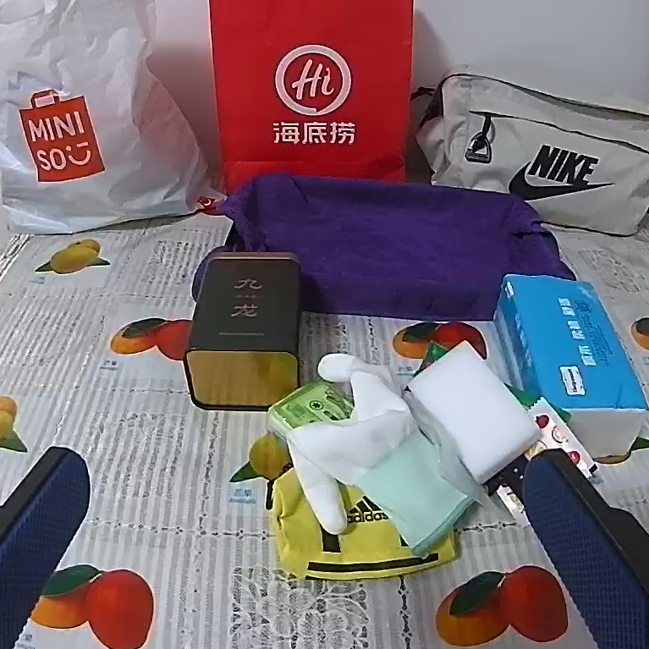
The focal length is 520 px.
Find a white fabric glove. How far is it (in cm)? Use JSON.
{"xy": [342, 450], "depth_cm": 28.6}
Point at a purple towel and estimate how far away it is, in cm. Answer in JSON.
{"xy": [380, 248], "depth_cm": 55.3}
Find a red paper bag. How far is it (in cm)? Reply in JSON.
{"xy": [309, 57], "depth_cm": 53.4}
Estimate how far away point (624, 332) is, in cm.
44.7
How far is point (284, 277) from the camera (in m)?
0.41
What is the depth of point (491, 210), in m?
0.59
